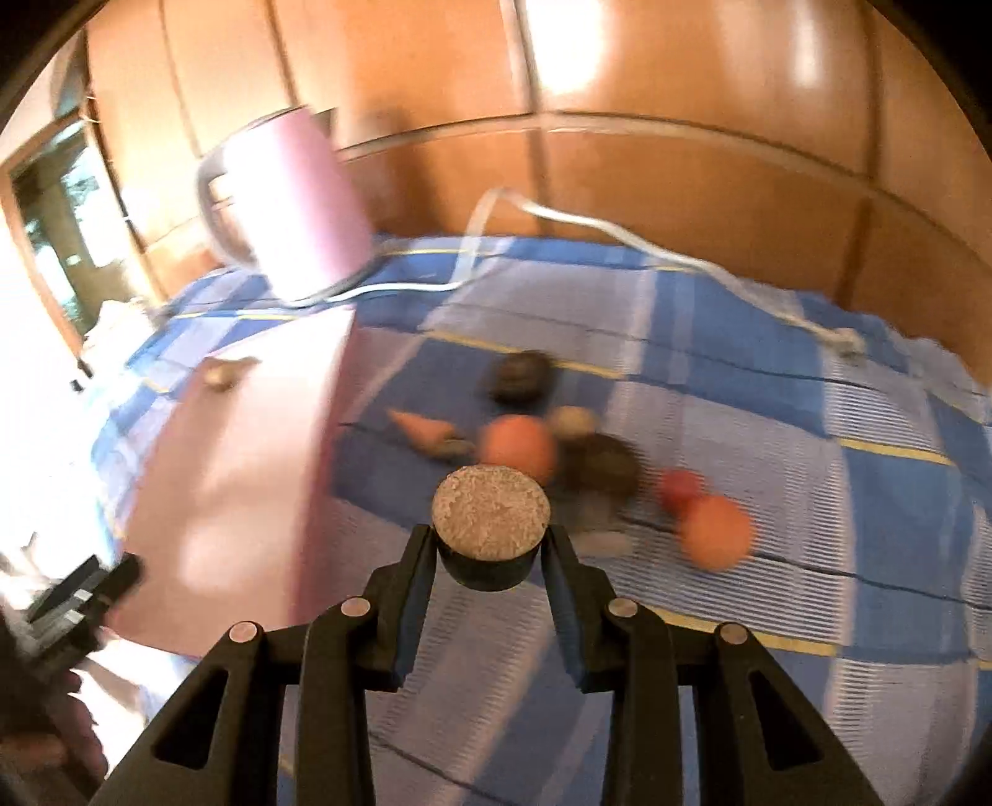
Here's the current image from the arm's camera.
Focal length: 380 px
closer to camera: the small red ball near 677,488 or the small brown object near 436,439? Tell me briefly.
The small red ball, it seems.
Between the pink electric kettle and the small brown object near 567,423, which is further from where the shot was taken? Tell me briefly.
The pink electric kettle, I'd say.
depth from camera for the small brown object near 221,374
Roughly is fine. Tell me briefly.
31 centimeters from the camera.
